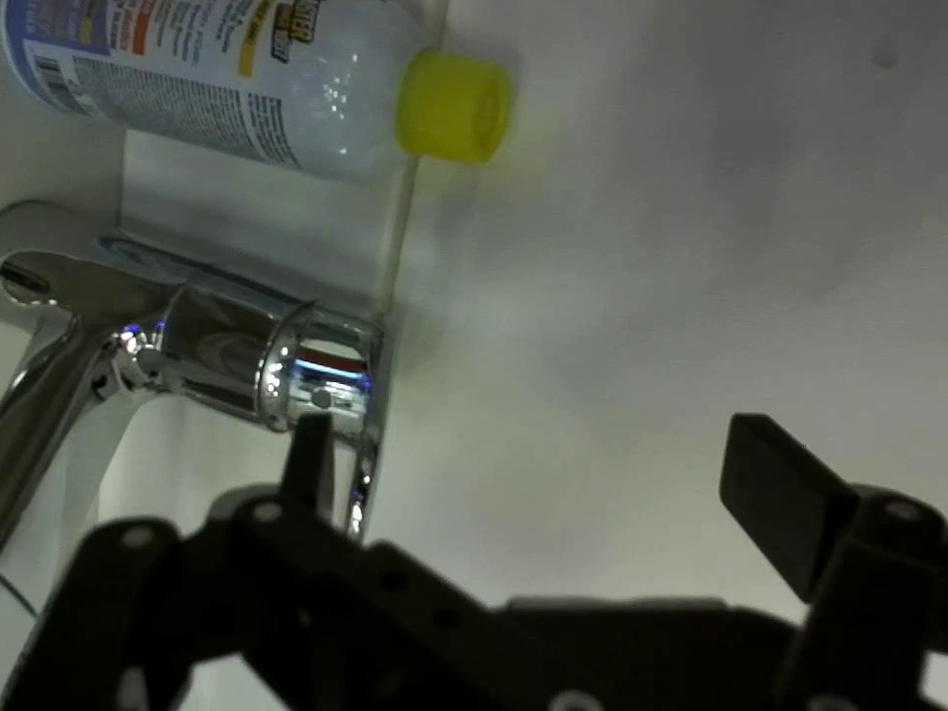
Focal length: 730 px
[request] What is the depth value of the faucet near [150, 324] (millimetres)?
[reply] About 270 mm.
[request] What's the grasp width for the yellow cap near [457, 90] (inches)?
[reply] About 1.5 in.
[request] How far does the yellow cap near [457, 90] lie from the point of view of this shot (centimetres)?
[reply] About 23.2 cm.
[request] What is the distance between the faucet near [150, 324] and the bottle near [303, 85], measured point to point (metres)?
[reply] About 0.103 m.
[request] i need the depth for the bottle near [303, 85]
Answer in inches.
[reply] About 9.2 in.
